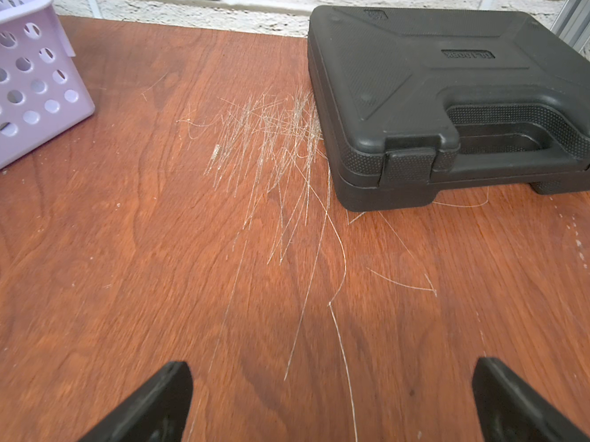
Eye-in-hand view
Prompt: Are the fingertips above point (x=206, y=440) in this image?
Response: yes

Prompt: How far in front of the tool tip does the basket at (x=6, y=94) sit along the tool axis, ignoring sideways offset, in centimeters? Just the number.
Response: 13.7

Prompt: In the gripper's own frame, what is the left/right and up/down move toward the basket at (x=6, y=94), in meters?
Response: left 0.213, up 0.064

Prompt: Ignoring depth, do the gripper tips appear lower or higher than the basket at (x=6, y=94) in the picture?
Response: lower

